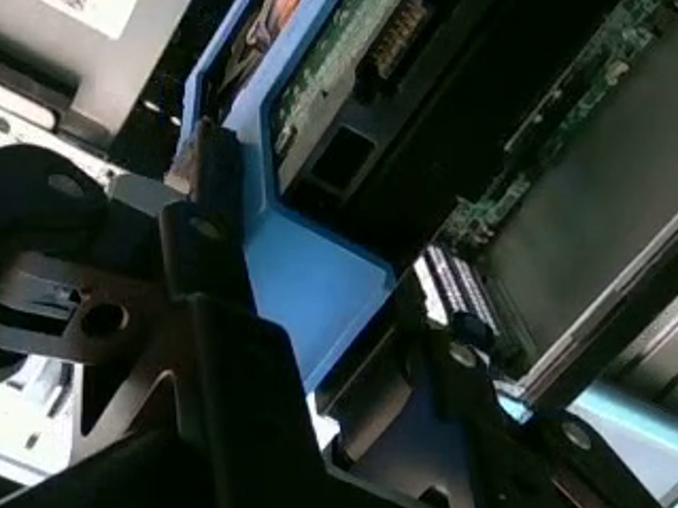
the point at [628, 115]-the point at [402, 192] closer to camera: point at [402, 192]
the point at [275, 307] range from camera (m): 0.133
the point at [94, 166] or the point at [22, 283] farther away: point at [94, 166]
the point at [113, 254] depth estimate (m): 0.105
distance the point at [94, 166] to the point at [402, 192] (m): 0.239
